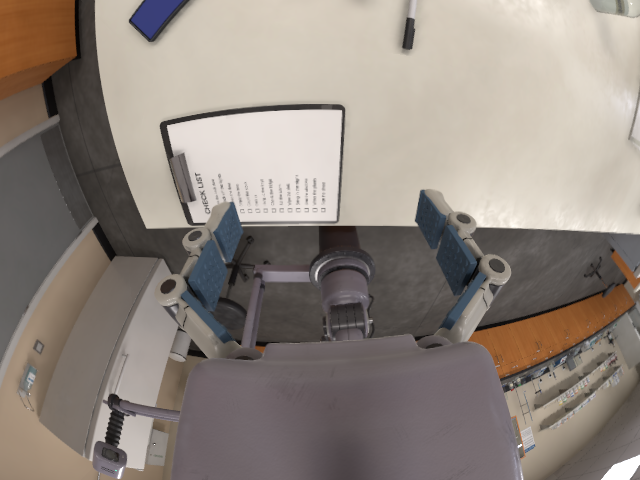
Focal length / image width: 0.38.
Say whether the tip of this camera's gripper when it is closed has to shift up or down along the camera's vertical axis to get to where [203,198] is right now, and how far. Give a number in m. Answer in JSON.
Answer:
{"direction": "up", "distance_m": 0.062}

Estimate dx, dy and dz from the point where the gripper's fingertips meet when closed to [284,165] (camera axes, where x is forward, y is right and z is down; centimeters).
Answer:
(25.5, -6.4, -10.7)

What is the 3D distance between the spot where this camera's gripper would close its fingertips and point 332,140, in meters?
0.27

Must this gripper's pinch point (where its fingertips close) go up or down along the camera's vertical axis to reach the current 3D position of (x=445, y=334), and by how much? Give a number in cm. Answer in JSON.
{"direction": "down", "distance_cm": 4.9}

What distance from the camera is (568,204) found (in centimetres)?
43.7

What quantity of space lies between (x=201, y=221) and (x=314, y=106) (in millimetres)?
317

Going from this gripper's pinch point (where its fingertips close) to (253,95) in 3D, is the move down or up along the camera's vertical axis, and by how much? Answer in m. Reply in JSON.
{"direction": "up", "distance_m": 0.203}

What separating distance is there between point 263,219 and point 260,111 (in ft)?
0.68

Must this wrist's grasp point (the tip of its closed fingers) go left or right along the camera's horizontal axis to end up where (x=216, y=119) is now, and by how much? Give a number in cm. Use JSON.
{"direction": "left", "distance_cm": 17.1}

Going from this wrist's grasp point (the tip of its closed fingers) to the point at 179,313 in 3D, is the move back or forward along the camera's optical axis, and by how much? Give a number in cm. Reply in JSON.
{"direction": "back", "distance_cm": 5.7}

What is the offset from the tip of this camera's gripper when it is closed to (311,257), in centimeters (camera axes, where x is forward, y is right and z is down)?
(168.1, -6.8, 14.9)

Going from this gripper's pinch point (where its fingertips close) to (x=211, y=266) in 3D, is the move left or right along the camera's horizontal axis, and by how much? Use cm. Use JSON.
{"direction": "left", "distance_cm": 5.4}

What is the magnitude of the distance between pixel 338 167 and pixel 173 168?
29.5cm

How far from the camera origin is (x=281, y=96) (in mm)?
323

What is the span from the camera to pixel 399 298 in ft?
7.21

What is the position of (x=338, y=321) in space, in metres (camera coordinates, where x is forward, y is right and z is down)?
(0.467, 0.037, 0.163)

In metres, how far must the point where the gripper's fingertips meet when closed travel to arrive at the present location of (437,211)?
0.06

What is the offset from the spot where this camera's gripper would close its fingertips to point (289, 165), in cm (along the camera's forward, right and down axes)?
(25.6, -5.6, -10.7)

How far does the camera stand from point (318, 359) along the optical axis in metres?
0.05

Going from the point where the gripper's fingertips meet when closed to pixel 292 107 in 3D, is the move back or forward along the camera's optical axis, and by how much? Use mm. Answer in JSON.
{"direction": "forward", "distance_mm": 193}
